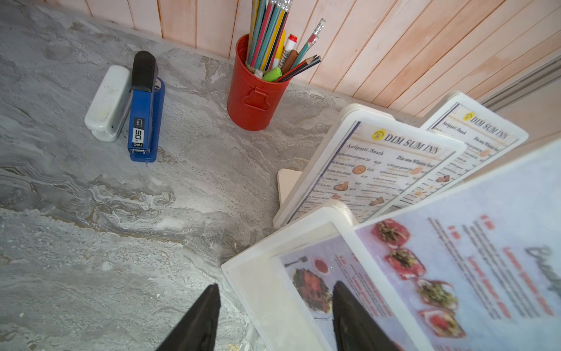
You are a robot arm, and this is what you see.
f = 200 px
EE-frame delta to the red pencil cup @ 255,94: 3.0 cm left / 6.1 cm up / 25.7 cm forward
the blue stapler @ 146,116 depth: 27.5 cm
wrist-cam vertical offset from the gripper axis to the blue stapler @ 146,116: 3.8 cm up
L/R of the blue stapler @ 146,116 w.r.t. gripper: Left
